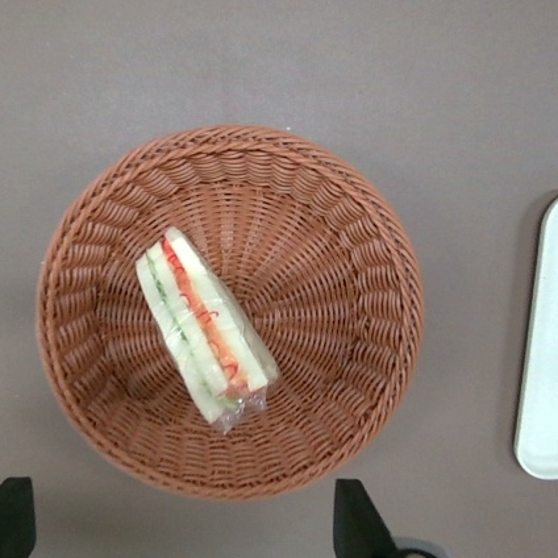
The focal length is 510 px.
[INFO] estimated width of the basket seen at 342,249: 28.9 cm
[INFO] larger camera distance the basket seen at 342,249 or the sandwich seen at 202,330: The basket
